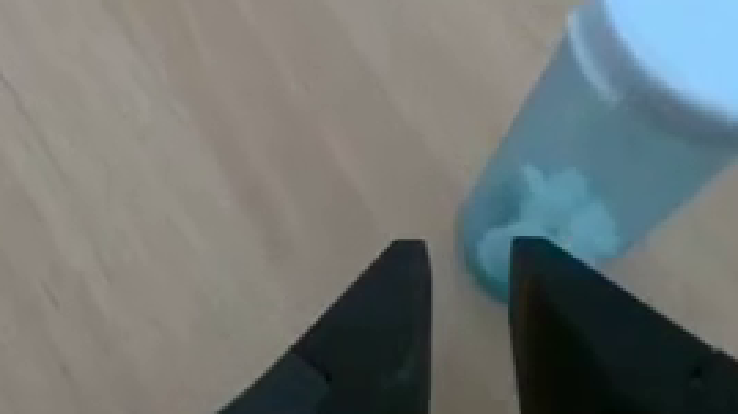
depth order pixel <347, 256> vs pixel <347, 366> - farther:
pixel <347, 256>
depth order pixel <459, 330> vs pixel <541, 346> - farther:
pixel <459, 330>
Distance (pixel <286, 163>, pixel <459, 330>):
36 millimeters
